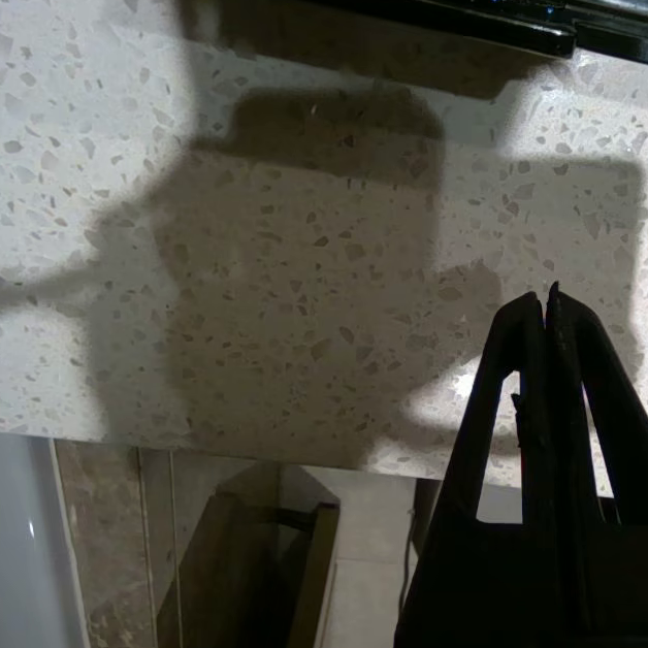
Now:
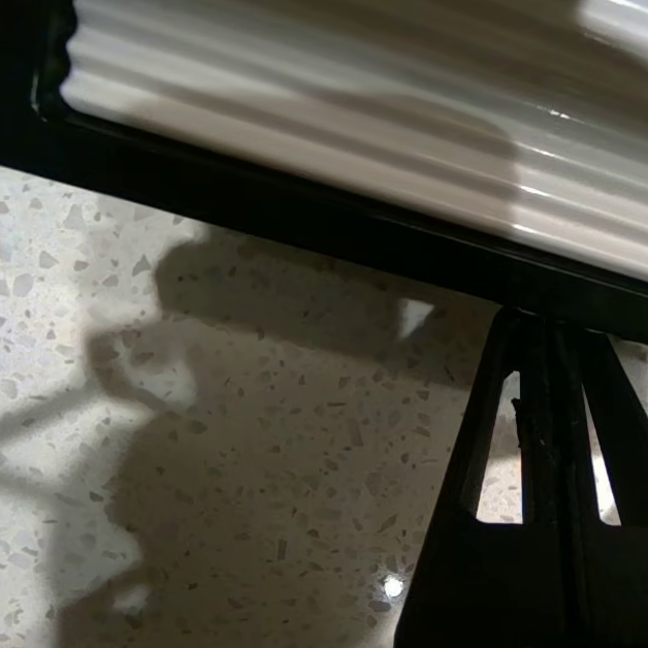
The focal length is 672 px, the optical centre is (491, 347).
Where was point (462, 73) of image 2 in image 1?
out of view
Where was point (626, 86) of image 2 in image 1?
out of view
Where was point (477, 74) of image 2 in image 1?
out of view
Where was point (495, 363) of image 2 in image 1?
on the gripper
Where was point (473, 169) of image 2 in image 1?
out of view
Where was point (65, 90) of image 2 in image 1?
out of view
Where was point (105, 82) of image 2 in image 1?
out of view
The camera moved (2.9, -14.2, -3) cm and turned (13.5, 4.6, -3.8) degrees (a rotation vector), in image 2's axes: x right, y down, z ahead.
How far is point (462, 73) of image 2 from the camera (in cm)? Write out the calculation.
Match in image 1: out of view, so can't triangulate
Depth: about 8.7 cm
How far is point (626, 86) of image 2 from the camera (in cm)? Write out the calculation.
Match in image 1: out of view, so can't triangulate
Depth: about 8.8 cm
